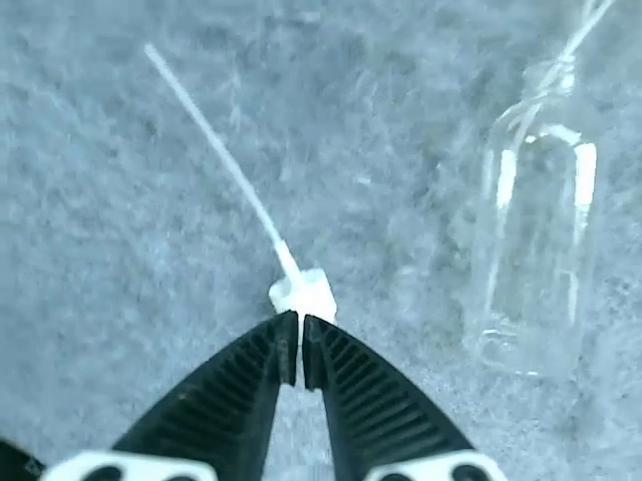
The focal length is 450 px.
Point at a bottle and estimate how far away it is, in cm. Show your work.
Position in the image: (538, 205)
Endpoints: (520, 373), (553, 60)
Size in the image = √((553 − 520)² + (373 − 60)²) = 315 px
Real size ≈ 13.0 cm
Distance from the camera = focal length × real size / size in the image = 450 × 13.0 / 315 = 18.6 cm
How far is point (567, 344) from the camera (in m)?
0.197
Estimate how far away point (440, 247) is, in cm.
18.5
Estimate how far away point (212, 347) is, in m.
0.187
